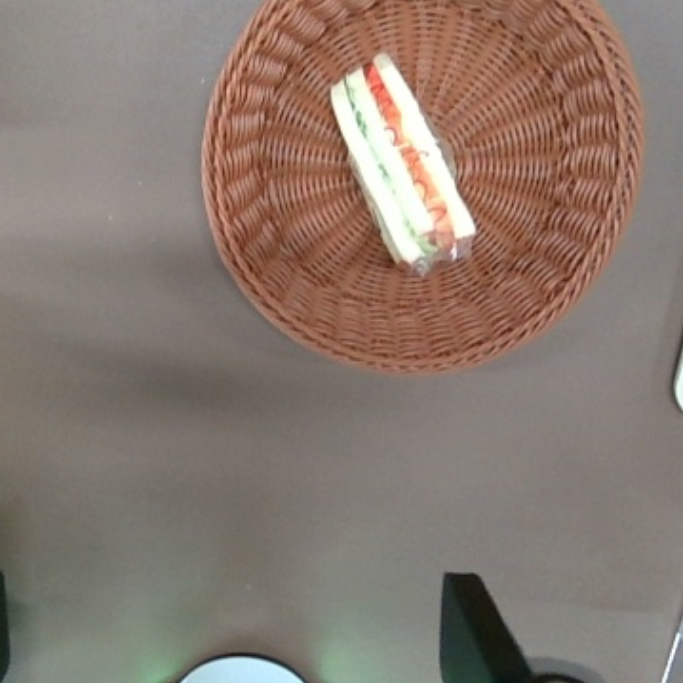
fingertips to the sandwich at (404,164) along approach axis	31.5 cm
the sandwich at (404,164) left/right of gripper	Right
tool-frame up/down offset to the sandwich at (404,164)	Up: 11.4 cm
